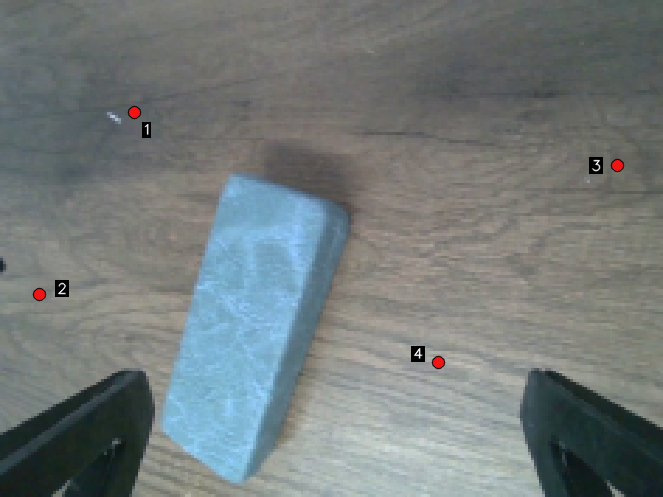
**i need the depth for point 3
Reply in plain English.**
I'd estimate 17 centimetres.

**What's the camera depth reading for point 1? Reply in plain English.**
The camera is 30 centimetres from point 1.

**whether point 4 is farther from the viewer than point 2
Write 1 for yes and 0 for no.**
0

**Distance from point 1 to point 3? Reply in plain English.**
~30 centimetres

